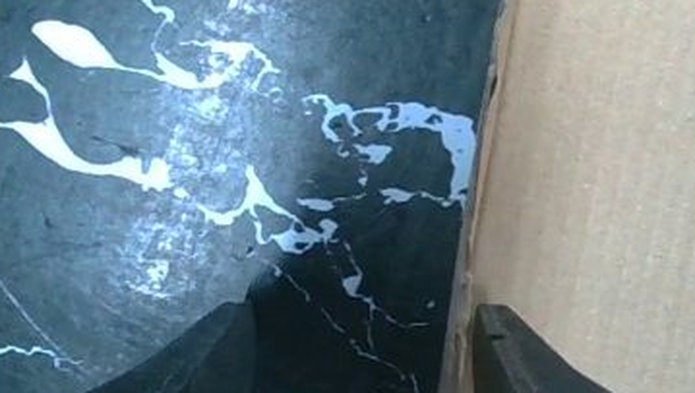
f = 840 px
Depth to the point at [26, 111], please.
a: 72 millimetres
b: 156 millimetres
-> b
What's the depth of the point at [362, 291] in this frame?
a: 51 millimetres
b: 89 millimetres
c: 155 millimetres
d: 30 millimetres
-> c
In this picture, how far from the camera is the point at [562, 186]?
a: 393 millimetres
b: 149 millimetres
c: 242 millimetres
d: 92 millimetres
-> b
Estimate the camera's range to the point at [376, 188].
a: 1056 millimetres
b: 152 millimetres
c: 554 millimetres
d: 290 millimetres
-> b
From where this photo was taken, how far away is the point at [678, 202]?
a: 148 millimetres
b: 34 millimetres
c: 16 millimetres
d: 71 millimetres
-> a
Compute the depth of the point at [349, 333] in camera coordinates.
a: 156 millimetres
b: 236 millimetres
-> a
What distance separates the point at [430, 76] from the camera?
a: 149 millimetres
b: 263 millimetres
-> a
